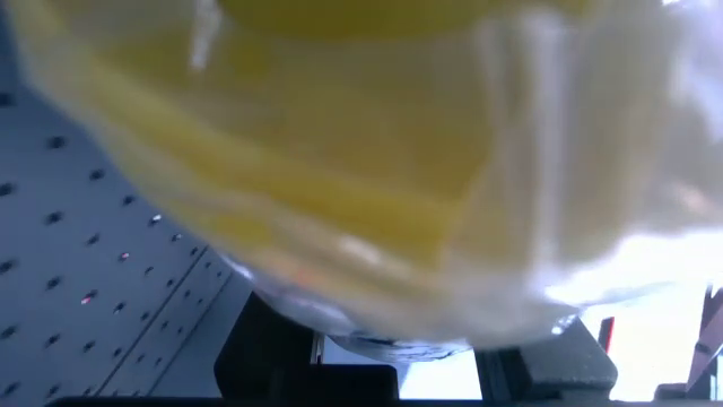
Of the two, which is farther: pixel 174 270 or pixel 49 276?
pixel 174 270

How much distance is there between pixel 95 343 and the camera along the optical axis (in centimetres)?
21.5

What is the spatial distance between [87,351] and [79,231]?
0.085 m

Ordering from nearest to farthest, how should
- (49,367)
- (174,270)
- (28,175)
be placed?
1. (28,175)
2. (49,367)
3. (174,270)

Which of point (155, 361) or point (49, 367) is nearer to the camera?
point (49, 367)

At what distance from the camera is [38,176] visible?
14.9 cm

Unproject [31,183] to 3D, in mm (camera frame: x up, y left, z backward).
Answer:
(10, 133, -148)

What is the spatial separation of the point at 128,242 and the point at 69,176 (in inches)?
2.20

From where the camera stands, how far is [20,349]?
6.93 inches

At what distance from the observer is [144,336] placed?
249mm

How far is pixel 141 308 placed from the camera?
23.8 cm

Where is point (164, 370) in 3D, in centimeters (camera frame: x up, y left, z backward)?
(-12.3, 14.9, -27.9)

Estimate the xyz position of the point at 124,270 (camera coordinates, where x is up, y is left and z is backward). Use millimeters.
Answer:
(-36, 137, -213)

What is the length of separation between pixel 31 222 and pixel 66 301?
0.175 ft

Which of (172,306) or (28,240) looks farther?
(172,306)

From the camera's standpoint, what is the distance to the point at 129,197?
0.635 feet

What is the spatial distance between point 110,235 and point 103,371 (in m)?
0.100

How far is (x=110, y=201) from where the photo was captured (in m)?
0.184

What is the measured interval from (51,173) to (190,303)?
153 mm

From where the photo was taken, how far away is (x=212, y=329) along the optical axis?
29.8 centimetres

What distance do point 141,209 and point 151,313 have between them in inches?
3.35

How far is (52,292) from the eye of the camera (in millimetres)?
177

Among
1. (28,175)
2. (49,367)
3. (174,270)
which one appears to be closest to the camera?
(28,175)
